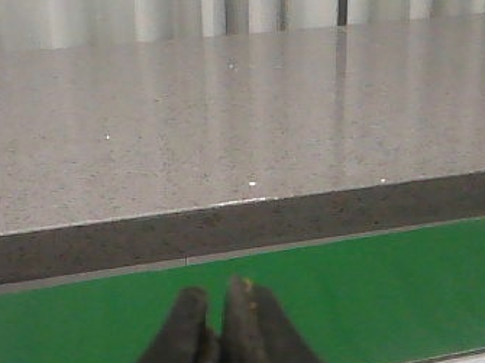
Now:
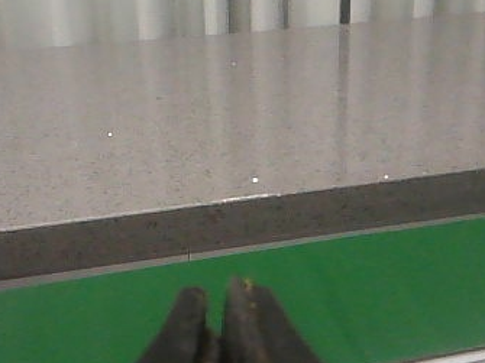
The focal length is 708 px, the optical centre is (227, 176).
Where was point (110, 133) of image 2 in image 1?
[108, 136]
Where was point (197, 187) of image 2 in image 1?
[195, 190]
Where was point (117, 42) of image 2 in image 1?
[115, 44]
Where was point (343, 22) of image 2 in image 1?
[341, 24]
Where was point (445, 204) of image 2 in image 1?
[442, 207]
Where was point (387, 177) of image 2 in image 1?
[384, 180]
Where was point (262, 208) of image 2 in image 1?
[260, 212]
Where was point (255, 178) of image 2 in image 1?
[253, 182]
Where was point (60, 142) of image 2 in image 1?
[57, 145]
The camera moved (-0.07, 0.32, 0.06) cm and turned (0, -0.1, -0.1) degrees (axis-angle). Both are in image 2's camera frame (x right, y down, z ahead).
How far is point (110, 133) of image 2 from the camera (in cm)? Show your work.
Same point in image 1: (108, 136)
Lens distortion: small
Without the rotation = (108, 136) rotated by (0, 0.1, 0.1) degrees = (109, 136)
Disparity in y = 136 - 133 = 3 px, too small to triangulate
Depth ≈ 73.1 cm
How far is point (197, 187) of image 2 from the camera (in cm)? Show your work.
Same point in image 1: (195, 190)
Lens distortion: small
Without the rotation = (195, 190) rotated by (0, 0.1, 0.1) degrees = (196, 190)
Disparity in y = 190 - 187 = 3 px, too small to triangulate
Depth ≈ 59.5 cm
